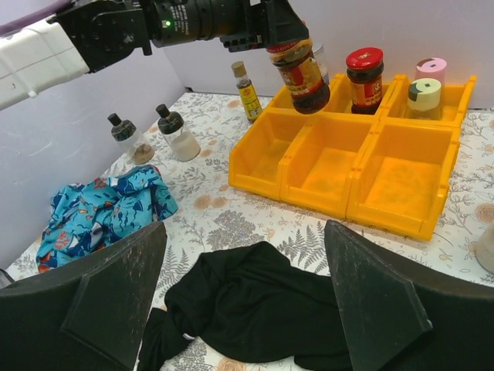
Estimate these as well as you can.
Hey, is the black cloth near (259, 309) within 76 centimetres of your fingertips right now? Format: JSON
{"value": true}
